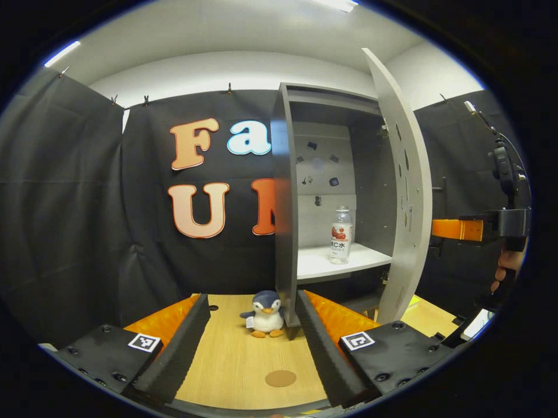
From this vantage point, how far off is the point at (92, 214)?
~512 mm
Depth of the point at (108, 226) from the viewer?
~608 mm
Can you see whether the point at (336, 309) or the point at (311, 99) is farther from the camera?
The point at (311, 99)
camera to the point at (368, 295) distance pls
~606 mm
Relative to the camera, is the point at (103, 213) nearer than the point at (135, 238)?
Yep
